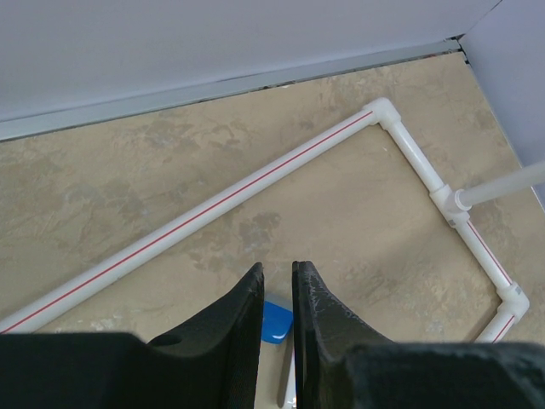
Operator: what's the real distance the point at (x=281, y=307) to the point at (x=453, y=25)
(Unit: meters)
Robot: About 0.624 m.
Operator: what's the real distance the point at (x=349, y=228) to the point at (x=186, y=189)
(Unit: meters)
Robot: About 0.228 m.
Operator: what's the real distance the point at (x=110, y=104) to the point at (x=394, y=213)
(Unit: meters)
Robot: About 0.416 m.
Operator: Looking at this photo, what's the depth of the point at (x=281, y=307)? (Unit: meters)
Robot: About 0.437 m.
